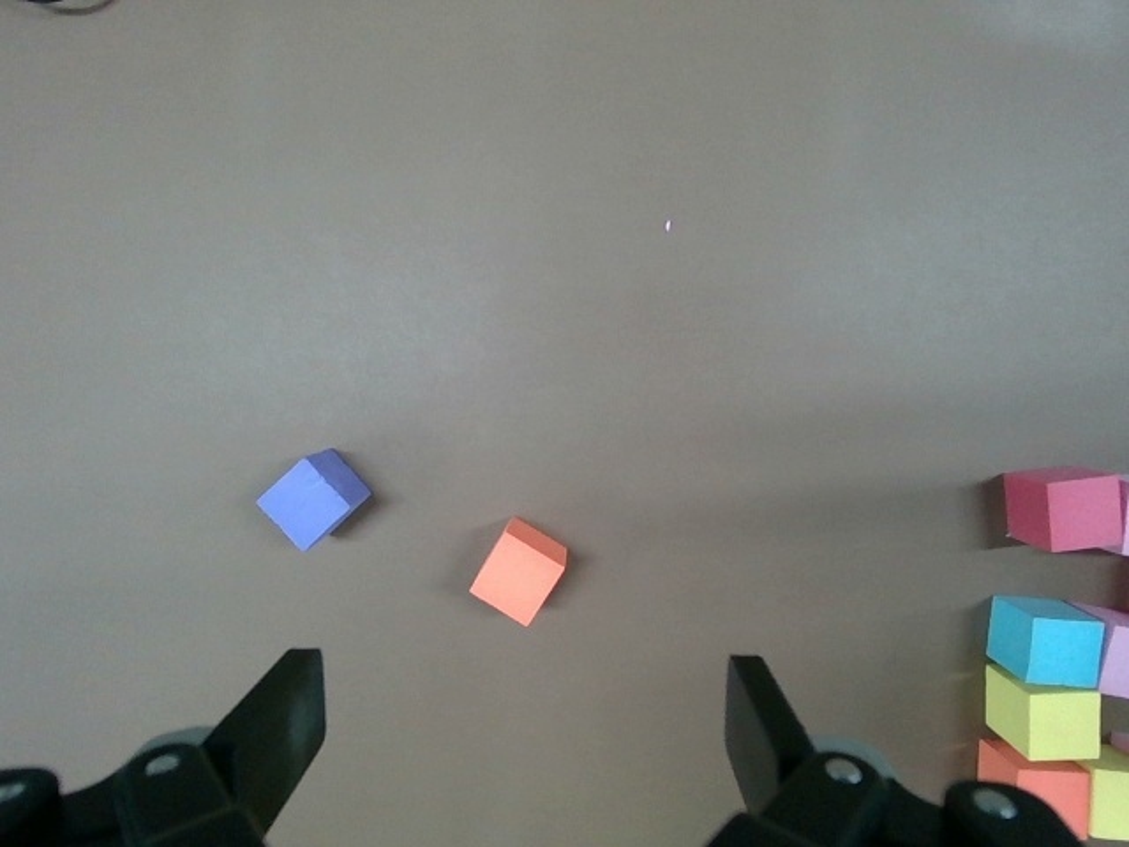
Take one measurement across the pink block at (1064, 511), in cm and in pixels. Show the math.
Actual size ≈ 7.1 cm
Edge pixels: (1061, 469), (1067, 551)
Size in pixels = √((1067 − 1061)² + (551 − 469)²) = 82 px
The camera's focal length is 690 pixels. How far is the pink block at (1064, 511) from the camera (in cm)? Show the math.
Depth = focal length × actual size / size in pixels = 690 × 7.1 / 82 = 59.7 cm
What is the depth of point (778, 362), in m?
0.62
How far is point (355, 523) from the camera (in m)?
0.64
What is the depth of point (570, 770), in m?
0.66
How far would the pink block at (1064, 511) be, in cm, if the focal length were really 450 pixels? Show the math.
Depth = focal length × actual size / size in pixels = 450 × 7.1 / 82 = 39.0 cm
